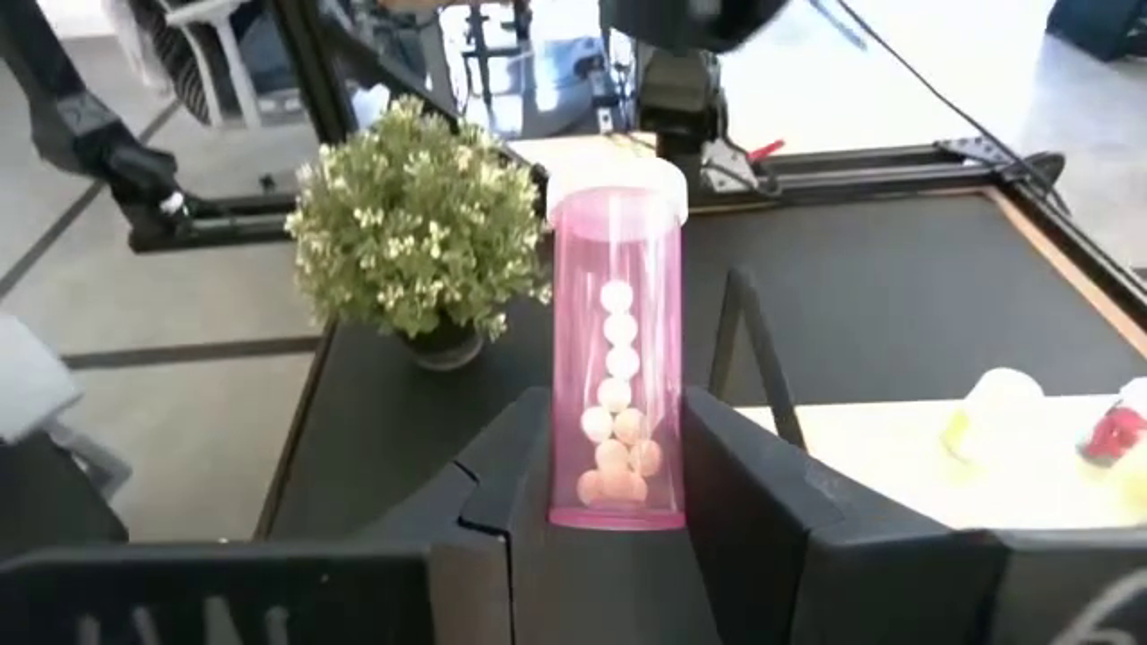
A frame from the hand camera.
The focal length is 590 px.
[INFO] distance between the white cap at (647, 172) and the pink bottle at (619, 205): 0.8 centimeters
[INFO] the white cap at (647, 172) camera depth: 9.9 centimeters
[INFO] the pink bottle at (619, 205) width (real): 2.1 centimeters
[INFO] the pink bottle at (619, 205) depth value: 9.8 centimeters
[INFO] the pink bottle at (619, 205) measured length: 6.0 centimeters
